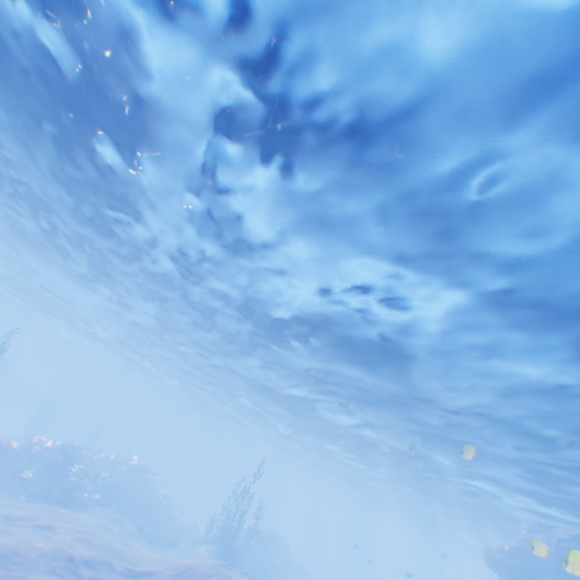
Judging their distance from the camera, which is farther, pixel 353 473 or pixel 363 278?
pixel 353 473

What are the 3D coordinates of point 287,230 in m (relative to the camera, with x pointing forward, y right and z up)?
(12.49, -0.16, 1.69)

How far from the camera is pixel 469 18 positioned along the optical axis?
669 cm

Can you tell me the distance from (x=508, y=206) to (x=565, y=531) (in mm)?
22353

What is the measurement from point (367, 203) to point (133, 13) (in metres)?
6.40

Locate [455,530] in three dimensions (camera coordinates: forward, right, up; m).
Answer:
(41.08, 16.06, -23.88)

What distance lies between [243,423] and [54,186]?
3356 cm

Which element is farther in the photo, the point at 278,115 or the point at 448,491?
the point at 448,491

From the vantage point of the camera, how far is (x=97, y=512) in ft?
73.9

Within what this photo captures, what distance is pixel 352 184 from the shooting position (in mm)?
10066

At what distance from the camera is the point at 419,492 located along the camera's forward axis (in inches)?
1345

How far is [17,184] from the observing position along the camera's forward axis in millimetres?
17656

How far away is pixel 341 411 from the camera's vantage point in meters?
24.9

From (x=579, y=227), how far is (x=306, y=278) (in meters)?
7.41

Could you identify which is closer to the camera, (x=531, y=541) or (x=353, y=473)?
(x=531, y=541)

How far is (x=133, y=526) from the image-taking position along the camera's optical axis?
24182 millimetres

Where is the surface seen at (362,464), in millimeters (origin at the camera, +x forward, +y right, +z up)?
(34671, 5912, -14845)

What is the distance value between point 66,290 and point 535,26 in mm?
30752

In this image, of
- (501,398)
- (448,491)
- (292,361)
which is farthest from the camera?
(448,491)

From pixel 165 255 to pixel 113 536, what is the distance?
15651 millimetres

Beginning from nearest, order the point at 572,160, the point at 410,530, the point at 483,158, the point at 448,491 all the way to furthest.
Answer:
the point at 572,160
the point at 483,158
the point at 448,491
the point at 410,530

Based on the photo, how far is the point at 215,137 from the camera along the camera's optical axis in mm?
10564

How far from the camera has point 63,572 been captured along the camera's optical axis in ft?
41.9
